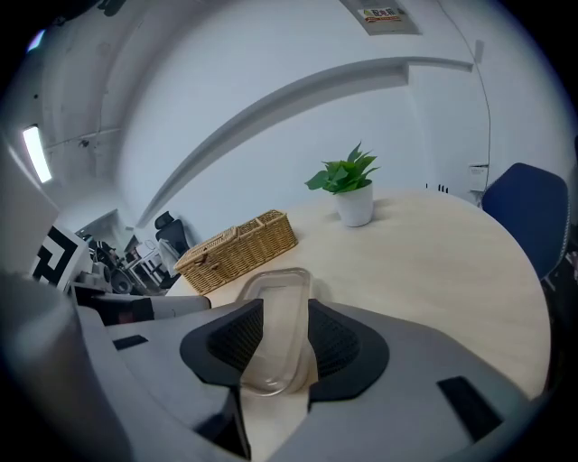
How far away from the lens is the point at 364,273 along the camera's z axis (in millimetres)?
195

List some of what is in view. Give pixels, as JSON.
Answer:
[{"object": "container", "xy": [275, 303]}]

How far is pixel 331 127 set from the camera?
798 millimetres

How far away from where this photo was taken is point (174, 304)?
4.74 inches

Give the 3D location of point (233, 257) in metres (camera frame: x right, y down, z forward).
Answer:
(-0.126, 0.062, 0.303)

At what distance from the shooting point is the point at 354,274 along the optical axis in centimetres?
20.3

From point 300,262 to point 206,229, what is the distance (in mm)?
1717

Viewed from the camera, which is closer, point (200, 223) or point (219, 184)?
point (219, 184)

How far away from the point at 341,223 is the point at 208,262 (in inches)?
13.86

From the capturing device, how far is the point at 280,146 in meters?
0.95

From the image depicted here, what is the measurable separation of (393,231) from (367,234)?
56 millimetres

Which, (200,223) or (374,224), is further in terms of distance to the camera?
(200,223)

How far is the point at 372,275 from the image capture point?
186 mm

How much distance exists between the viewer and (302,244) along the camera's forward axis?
0.34 m

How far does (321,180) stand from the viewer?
32.2 cm

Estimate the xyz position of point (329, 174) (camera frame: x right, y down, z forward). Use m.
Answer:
(0.099, -0.134, 0.304)

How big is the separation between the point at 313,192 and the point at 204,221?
4.458ft

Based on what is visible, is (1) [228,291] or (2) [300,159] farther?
(2) [300,159]
